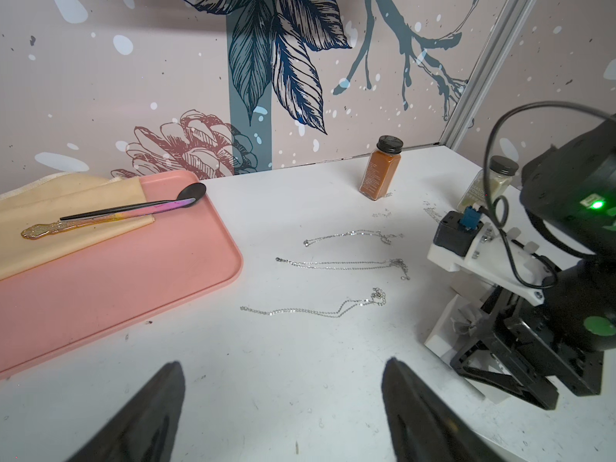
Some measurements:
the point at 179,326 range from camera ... 27.9 centimetres
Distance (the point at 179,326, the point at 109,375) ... 7.2 centimetres
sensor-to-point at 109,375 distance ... 23.4 centimetres
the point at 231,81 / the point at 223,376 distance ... 42.8 centimetres
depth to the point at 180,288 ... 30.9 centimetres
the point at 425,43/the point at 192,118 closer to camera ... The point at 192,118
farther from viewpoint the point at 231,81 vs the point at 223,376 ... The point at 231,81
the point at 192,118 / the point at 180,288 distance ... 29.0 centimetres
